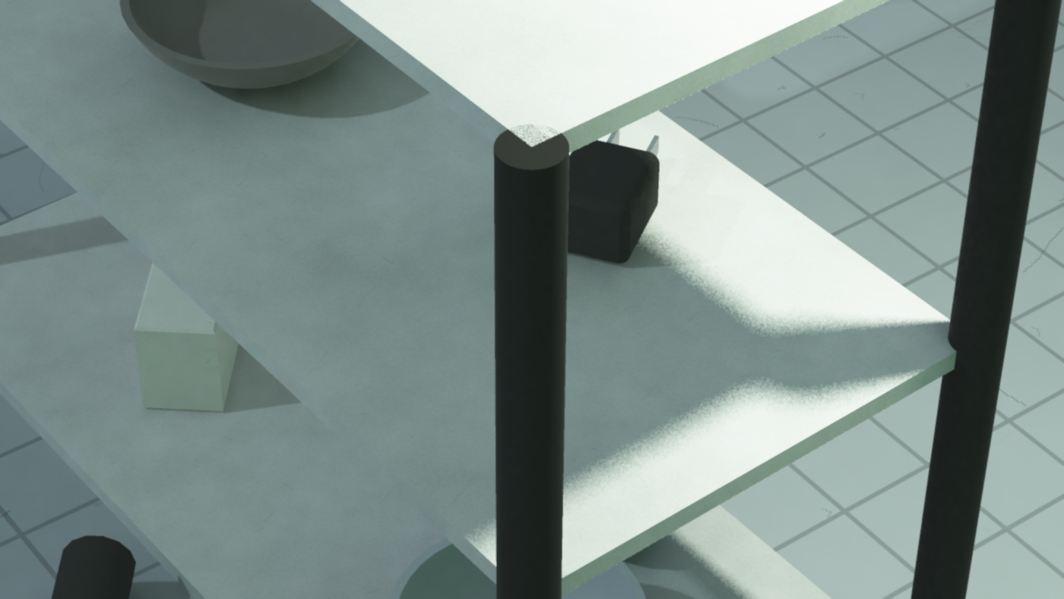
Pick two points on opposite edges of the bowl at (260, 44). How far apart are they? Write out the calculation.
True size ≈ 6.6 cm
Opposite edges: (142, 44), (353, 44)
Size in pixels = 353 - 142 = 211 px
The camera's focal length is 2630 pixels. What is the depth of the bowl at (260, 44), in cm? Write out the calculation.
Depth = focal length * true size / size in pixels = 2630 * 6.6 / 211 = 82.3 cm
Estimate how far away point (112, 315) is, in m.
0.981
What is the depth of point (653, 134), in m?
0.827
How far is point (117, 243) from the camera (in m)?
1.013
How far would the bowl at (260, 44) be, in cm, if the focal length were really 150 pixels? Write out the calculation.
Depth = focal length * true size / size in pixels = 150 * 6.6 / 211 = 4.7 cm
